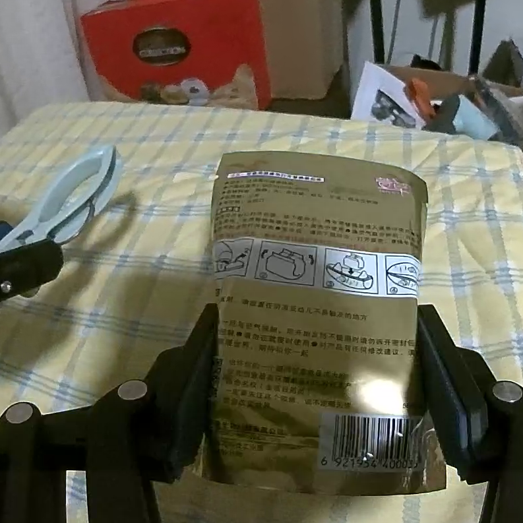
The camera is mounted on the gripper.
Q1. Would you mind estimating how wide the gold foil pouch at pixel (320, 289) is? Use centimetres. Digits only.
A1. 5.5

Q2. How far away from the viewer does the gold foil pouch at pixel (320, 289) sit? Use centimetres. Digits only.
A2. 11.4

